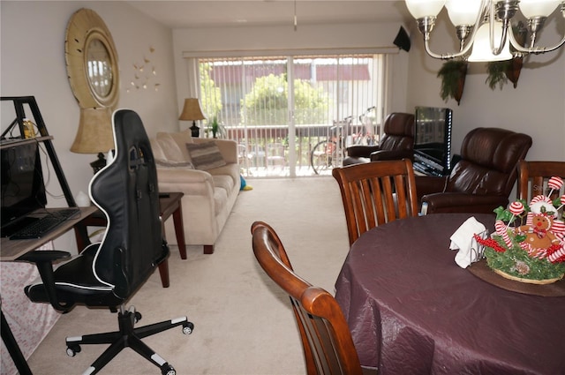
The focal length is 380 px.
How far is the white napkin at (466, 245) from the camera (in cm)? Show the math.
Edge pixels: (485, 226), (454, 260)
Physical span ≈ 15.6 cm
Apparent span = √((485 - 454)² + (260 - 226)²) = 46 px
Depth = focal length · physical span / apparent span = 380 · 15.6 / 46 = 128.9 cm
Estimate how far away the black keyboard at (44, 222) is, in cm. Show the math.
Edge pixels: (9, 238), (79, 210)
Physical span ≈ 39.5 cm
Apparent span = √((79 - 9)² + (238 - 210)²) = 75 px
Depth = focal length · physical span / apparent span = 380 · 39.5 / 75 = 200.1 cm
